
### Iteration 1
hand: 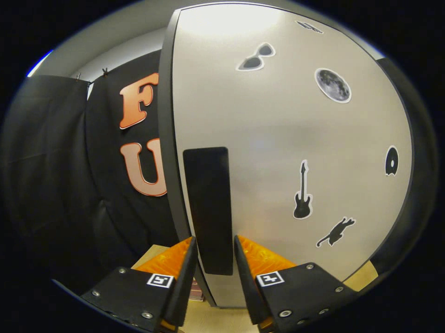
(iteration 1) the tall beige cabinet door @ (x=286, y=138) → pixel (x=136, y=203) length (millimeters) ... 678
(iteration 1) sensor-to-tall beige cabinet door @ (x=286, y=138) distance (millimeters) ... 129

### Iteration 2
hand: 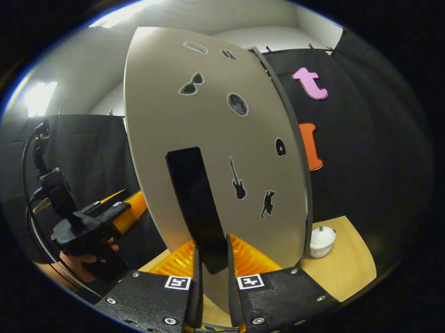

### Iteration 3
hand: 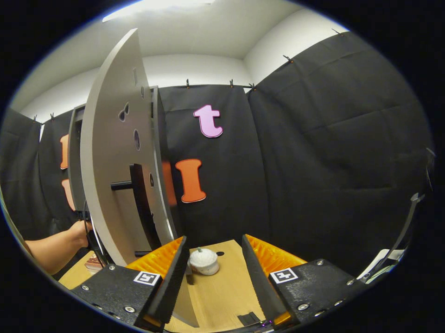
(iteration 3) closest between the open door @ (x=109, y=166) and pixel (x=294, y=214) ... open door @ (x=109, y=166)
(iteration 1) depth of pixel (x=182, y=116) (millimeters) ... 143
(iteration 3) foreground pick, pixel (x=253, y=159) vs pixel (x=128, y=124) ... pixel (x=128, y=124)
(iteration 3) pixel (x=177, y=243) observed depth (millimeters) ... 120
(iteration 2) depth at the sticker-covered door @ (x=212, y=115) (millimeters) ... 157
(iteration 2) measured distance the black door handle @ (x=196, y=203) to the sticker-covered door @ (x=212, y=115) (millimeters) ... 107
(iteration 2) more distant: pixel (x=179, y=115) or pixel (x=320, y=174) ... pixel (x=320, y=174)
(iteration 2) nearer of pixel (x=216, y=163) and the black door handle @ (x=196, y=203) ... black door handle @ (x=196, y=203)
